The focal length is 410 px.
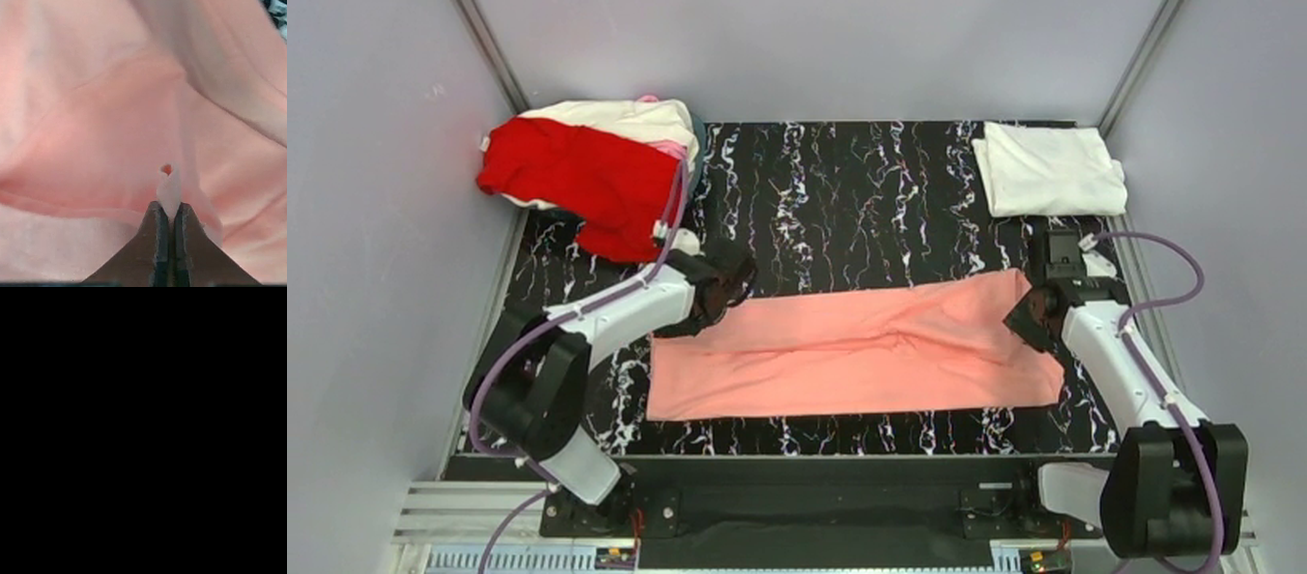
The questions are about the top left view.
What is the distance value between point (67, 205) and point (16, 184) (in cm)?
3.3

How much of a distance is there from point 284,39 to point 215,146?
0.06 meters

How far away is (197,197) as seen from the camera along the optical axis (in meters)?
0.21

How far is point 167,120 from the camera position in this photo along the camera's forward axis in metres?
0.21

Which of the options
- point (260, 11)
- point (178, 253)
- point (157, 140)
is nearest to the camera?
point (178, 253)

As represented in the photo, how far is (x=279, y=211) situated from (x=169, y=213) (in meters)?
0.10

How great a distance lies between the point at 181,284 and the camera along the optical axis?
0.08m

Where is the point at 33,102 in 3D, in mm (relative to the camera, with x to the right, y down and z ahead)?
(-58, -22, 222)

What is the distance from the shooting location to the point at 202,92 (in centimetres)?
20.7

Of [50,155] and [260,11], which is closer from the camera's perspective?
[260,11]

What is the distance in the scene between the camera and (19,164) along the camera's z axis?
233mm

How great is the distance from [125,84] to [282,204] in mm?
103

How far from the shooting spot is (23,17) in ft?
0.70

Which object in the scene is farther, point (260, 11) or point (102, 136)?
point (102, 136)

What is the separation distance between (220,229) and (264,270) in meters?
0.04

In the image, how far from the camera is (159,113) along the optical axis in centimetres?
21.1

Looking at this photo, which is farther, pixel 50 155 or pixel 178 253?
pixel 50 155

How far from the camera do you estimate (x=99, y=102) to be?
0.708ft

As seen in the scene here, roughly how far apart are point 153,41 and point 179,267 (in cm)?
13.8

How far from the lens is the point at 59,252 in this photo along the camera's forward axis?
22.7cm

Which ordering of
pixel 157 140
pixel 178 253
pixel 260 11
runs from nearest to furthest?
pixel 178 253
pixel 260 11
pixel 157 140

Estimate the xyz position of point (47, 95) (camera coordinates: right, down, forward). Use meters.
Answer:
(-0.050, -0.025, 0.220)

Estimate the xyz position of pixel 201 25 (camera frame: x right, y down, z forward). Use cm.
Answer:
(2.8, -5.7, 19.8)
